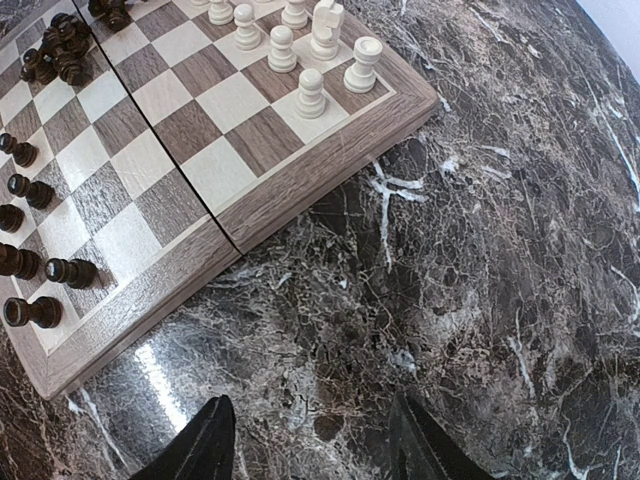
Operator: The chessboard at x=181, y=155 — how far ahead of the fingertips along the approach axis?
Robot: 10.3 cm
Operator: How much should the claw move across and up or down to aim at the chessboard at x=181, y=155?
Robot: left: 6.6 cm / up: 5.6 cm
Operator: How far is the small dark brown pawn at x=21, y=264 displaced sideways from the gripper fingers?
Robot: left: 15.2 cm
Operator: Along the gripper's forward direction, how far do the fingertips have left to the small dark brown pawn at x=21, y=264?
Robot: 5.4 cm
